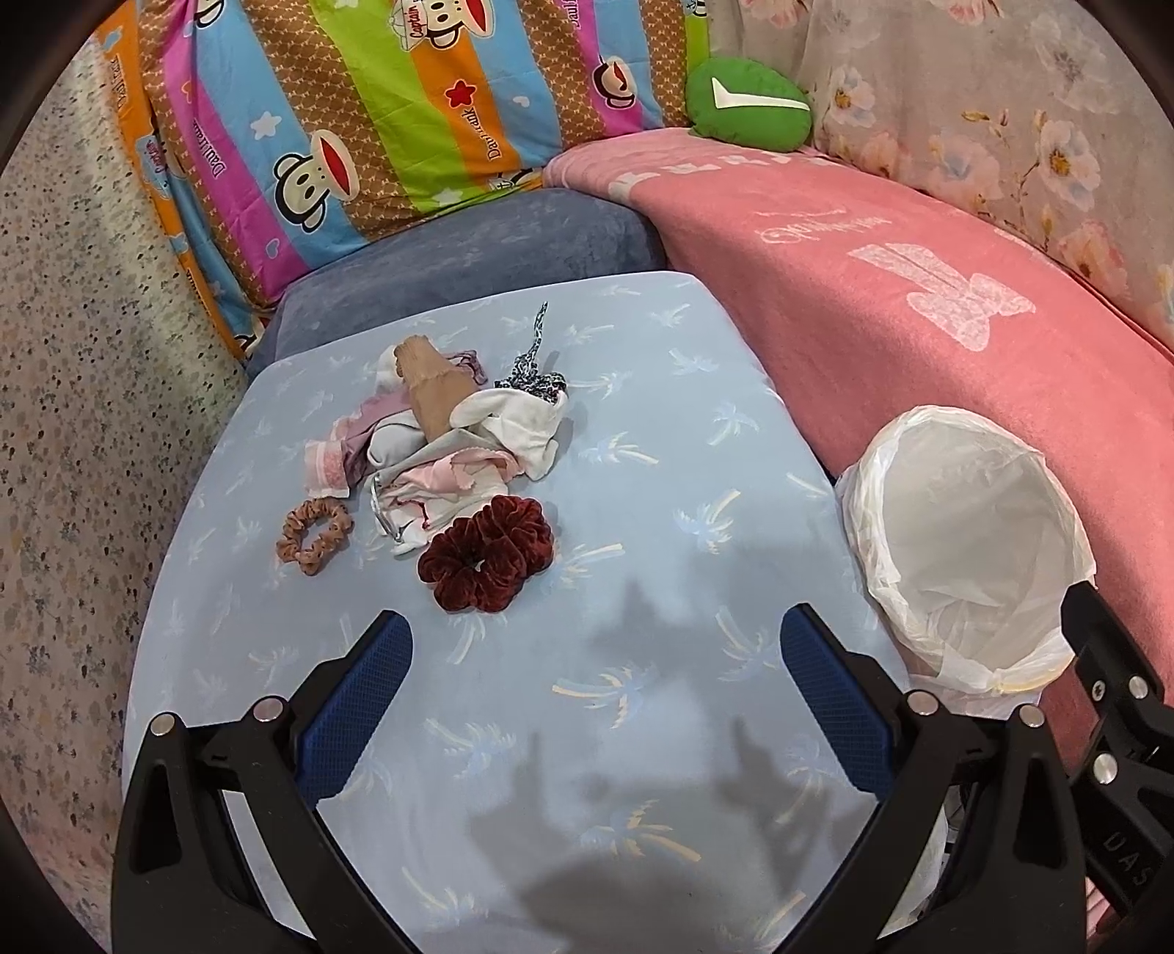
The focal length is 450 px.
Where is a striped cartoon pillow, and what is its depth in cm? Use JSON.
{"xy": [412, 124], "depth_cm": 65.2}
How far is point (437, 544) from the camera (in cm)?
27.5
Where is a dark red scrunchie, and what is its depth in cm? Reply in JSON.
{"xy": [483, 553], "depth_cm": 27.3}
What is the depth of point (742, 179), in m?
0.66
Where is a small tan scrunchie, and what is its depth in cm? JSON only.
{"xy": [315, 531], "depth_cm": 32.6}
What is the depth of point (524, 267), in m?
0.68
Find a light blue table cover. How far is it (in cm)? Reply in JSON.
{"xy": [660, 470], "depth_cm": 32.3}
